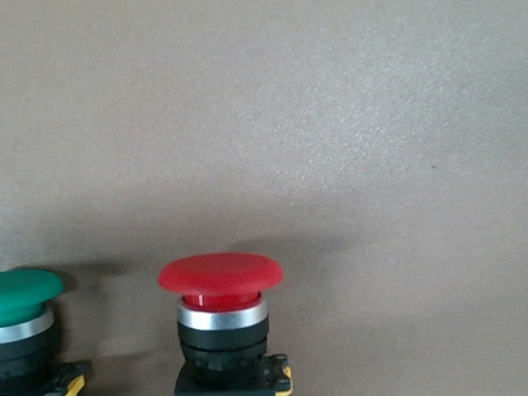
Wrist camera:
(1) In the camera's image, would moving the green-capped button located at (x=1, y=298) straight to the left head it toward the red button located at (x=224, y=280)?
Solution: no
(2) To swap the green-capped button located at (x=1, y=298) and the red button located at (x=224, y=280), which way should someone at the camera slide the green-capped button located at (x=1, y=298), left or right?
Solution: right
